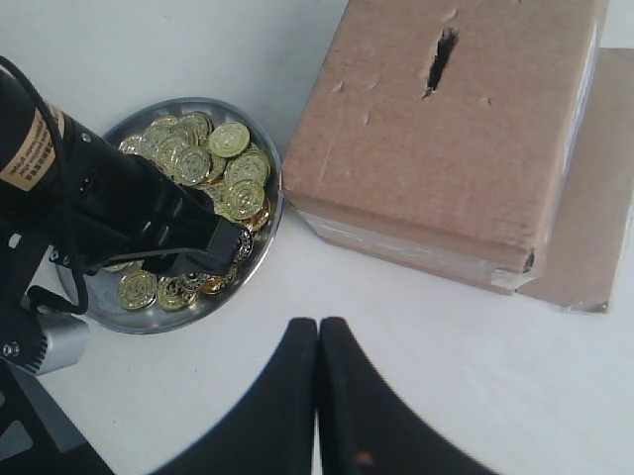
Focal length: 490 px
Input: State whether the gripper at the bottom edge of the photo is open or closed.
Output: Closed
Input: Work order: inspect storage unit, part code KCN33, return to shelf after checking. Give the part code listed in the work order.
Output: The part code listed is KCN33.
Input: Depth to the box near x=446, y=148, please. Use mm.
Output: 245
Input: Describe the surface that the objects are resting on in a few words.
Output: A plain white tabletop
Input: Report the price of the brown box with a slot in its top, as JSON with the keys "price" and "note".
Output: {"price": null, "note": "The price can't be told from the photo."}
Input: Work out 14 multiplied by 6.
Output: 84
